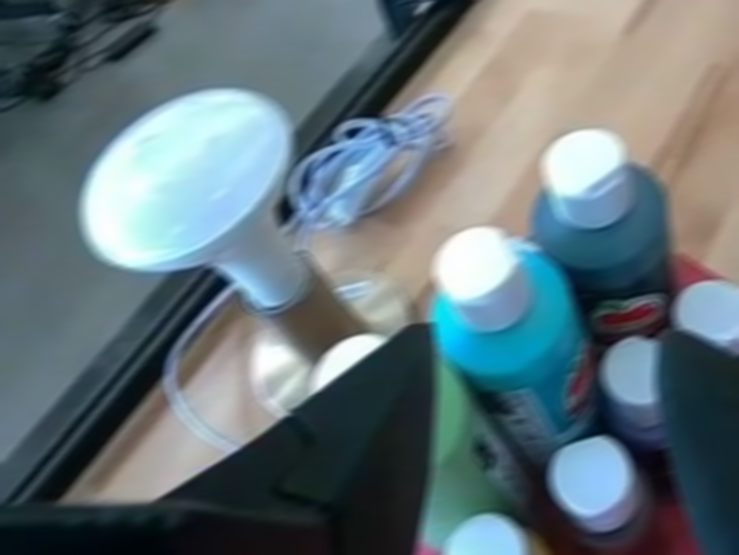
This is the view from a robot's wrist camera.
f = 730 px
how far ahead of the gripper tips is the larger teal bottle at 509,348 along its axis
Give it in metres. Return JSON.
{"value_m": 0.112}
